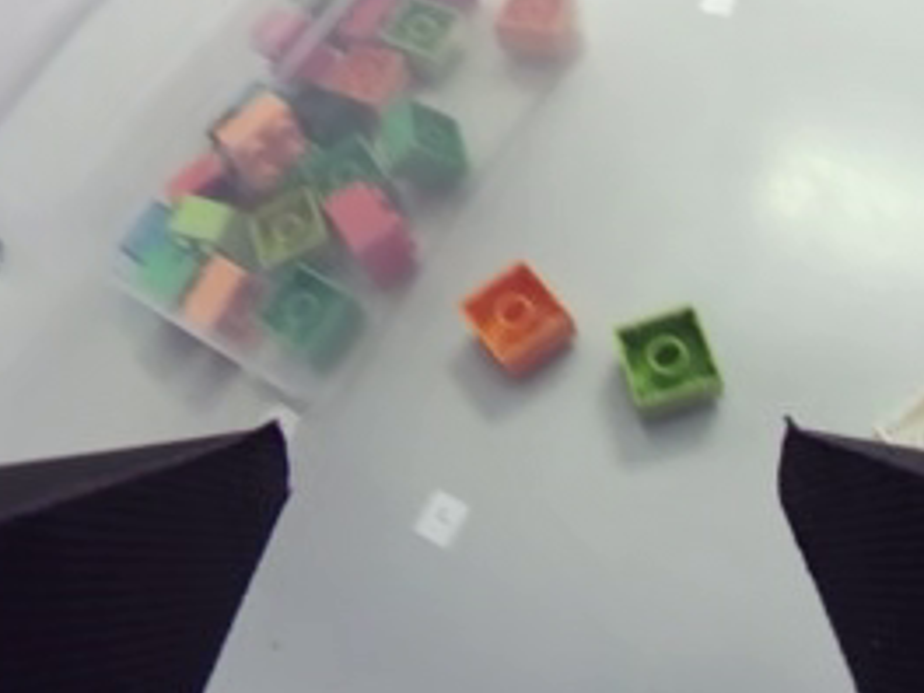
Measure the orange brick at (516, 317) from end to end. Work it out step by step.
Physical size: about 3.9 cm
Opposite edges: (489, 280), (548, 362)
Size in pixels = sqrt((548 - 489)^2 + (362 - 280)^2) = 101 px
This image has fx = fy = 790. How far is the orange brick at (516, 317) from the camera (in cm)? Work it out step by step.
Distance = focal length * physical size / size in pixels = 790 * 3.9 / 101 = 30.5 cm
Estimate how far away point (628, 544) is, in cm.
26.3
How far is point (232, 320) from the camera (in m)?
0.244
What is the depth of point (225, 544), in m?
0.078
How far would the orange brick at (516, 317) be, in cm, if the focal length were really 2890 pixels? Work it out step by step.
Distance = focal length * physical size / size in pixels = 2890 * 3.9 / 101 = 111.6 cm
